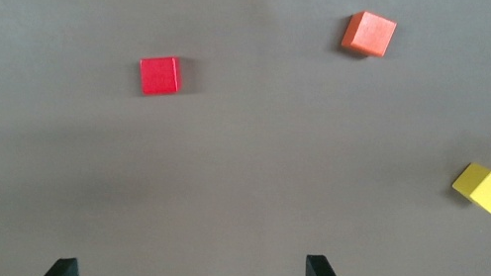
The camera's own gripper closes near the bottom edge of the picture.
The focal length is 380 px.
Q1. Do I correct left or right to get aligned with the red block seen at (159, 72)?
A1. Left.

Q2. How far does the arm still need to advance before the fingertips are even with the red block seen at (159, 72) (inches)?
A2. 15.0 in.

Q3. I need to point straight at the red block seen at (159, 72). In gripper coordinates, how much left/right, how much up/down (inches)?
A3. Left by 2.9 in, up by 3.7 in.

